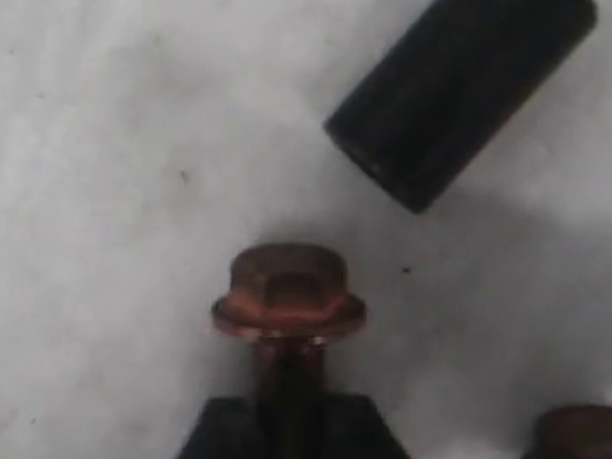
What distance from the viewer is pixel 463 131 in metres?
0.109

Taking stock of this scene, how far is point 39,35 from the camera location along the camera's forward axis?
118 millimetres

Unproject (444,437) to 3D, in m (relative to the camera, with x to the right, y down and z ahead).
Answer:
(0.022, 0.032, 0.136)

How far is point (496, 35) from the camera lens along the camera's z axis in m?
0.108

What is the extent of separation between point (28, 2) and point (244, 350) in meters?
0.059

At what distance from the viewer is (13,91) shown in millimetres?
119

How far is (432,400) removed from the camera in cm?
13.5

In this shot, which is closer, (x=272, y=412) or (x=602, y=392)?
(x=272, y=412)

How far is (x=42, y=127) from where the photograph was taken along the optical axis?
120mm

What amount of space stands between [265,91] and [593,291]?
2.33 inches

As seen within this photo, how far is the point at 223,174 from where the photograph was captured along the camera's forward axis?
0.408 ft

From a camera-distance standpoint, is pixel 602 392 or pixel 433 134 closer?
pixel 433 134

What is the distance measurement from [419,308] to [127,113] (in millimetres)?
52

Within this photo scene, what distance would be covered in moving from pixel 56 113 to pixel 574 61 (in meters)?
0.075

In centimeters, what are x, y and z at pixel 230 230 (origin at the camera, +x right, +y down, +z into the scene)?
(-1.1, 0.0, 12.6)

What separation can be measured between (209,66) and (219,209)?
2.1 cm

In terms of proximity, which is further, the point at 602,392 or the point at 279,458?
the point at 602,392

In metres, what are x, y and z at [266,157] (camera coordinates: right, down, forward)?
(-0.006, -0.011, 0.125)

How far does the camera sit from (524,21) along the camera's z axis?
10.8cm

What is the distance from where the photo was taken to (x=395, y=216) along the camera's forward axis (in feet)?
0.421

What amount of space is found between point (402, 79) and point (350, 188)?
2.3 centimetres
